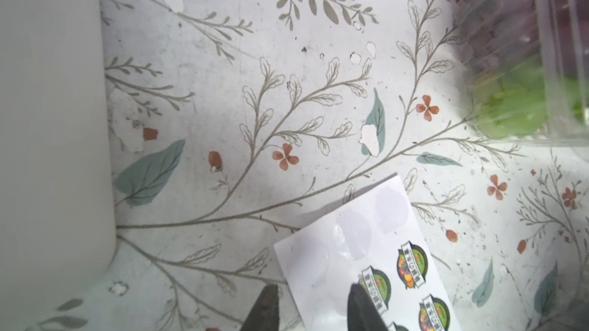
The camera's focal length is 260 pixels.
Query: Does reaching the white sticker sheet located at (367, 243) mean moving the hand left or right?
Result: right
